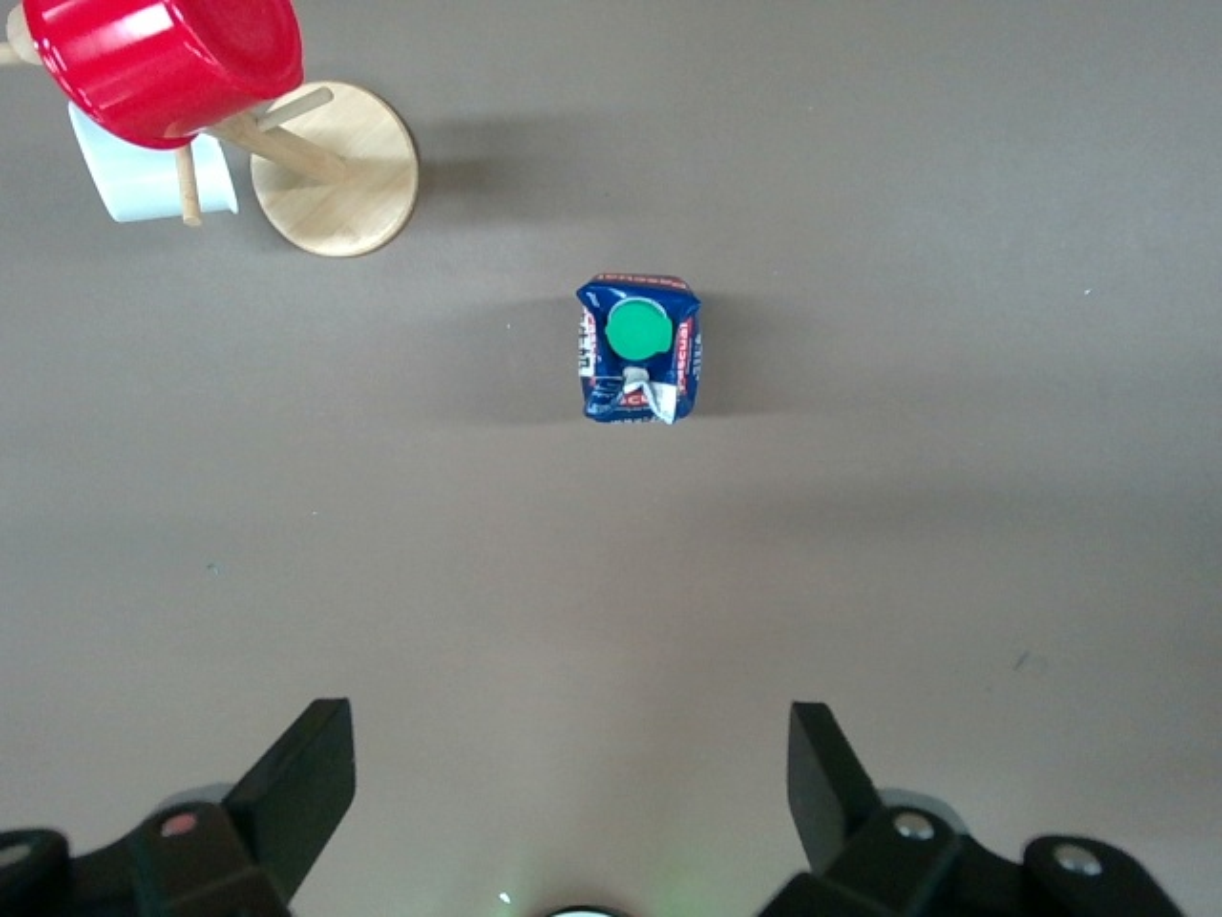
* **the round green cap width, estimated (centimetres):** 3.5
